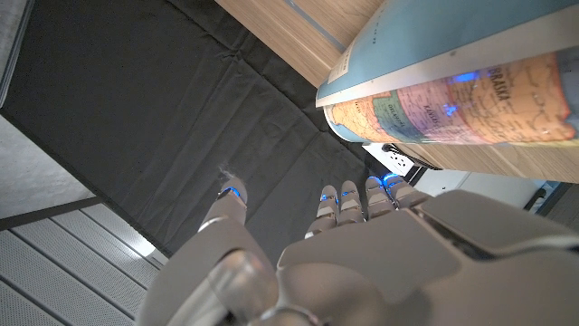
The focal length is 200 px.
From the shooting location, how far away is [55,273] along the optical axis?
116.8cm

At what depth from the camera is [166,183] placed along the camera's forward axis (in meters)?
0.81

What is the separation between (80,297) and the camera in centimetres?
115.4

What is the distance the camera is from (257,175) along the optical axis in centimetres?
77.3

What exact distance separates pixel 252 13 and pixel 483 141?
1.846ft

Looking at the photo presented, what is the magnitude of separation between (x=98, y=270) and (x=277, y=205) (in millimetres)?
1430

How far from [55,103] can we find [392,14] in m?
1.27

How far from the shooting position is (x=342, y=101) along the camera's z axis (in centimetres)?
26.7

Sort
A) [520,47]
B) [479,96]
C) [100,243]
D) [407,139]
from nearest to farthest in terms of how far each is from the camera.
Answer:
[520,47], [479,96], [407,139], [100,243]

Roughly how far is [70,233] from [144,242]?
465 millimetres

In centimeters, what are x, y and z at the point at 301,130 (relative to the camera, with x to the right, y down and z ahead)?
(4.2, -14.2, 73.7)

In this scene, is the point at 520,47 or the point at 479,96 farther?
the point at 479,96

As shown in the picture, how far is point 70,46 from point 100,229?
4.355 ft

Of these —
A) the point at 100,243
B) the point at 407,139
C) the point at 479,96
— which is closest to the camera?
the point at 479,96

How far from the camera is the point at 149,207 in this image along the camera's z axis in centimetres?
83.1

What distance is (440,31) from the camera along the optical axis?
10.8 centimetres

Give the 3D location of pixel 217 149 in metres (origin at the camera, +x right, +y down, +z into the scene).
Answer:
(-0.285, -0.083, 0.784)

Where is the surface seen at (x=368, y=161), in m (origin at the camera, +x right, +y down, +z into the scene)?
(0.283, -0.038, 0.725)

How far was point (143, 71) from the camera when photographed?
771 millimetres

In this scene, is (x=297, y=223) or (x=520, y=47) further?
(x=297, y=223)

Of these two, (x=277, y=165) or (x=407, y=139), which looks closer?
(x=407, y=139)

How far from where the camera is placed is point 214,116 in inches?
30.17

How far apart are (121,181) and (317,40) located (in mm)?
911
